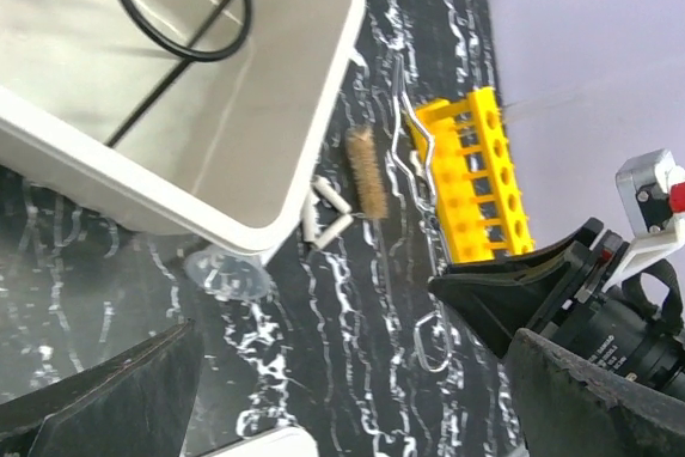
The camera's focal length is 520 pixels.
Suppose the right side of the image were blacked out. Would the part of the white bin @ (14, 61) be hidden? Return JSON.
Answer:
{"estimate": "no"}
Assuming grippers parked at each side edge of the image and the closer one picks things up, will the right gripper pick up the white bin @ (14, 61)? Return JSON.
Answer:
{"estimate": "no"}
